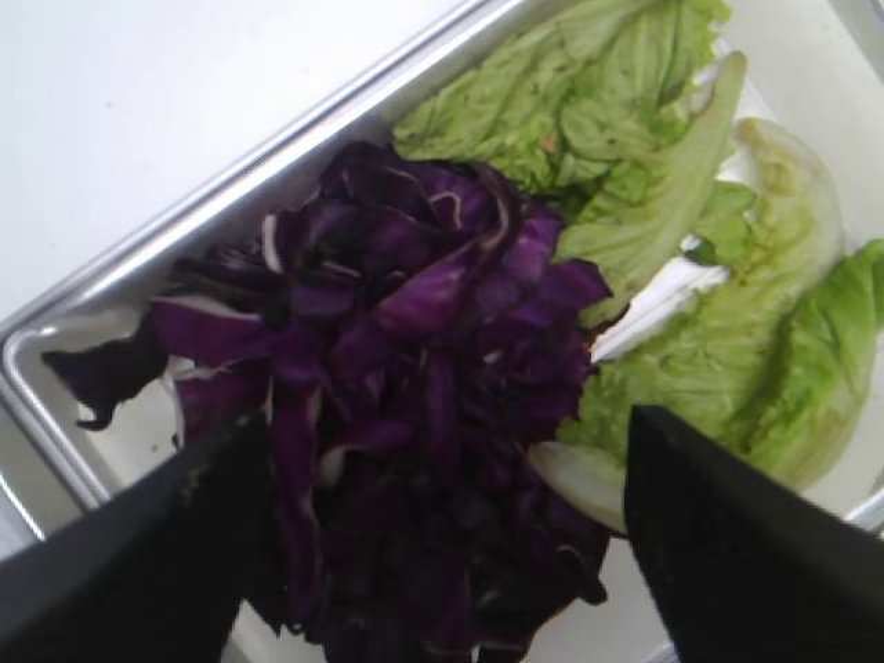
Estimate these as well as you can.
What is the separation between the fingertips and the dark purple cabbage located at 428,415, in cm? Answer in a sentence.
=> Distance is 4.1 cm.
